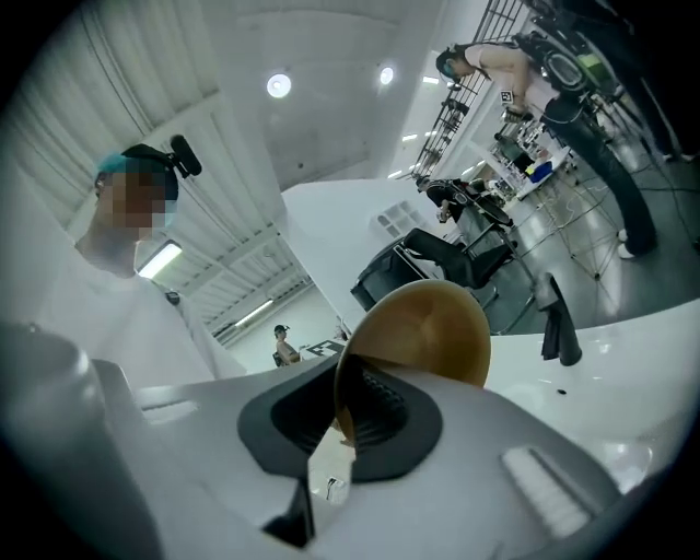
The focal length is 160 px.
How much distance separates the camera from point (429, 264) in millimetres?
1439

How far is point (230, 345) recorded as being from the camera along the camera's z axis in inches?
175.96

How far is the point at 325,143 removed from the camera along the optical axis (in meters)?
4.74

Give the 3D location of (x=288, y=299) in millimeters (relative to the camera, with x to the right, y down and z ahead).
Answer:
(-1840, 804, 5068)

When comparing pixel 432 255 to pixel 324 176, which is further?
pixel 324 176

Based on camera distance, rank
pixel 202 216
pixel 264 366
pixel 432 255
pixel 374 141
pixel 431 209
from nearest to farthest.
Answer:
1. pixel 432 255
2. pixel 202 216
3. pixel 431 209
4. pixel 264 366
5. pixel 374 141

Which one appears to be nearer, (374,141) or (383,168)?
(374,141)

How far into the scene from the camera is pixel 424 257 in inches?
57.17

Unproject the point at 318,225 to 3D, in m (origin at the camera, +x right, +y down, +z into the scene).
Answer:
(-0.487, -0.862, 2.876)

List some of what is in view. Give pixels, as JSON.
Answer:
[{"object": "bowl", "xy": [429, 333]}]

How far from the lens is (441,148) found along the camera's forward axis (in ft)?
14.63

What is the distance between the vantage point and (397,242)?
155.4 cm

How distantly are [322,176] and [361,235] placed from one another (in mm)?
4500

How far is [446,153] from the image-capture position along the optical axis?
410.1cm

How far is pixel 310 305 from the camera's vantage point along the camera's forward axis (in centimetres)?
503.6

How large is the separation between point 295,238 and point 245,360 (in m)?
4.66

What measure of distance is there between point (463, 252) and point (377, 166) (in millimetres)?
7675

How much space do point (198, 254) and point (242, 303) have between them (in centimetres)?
221.6
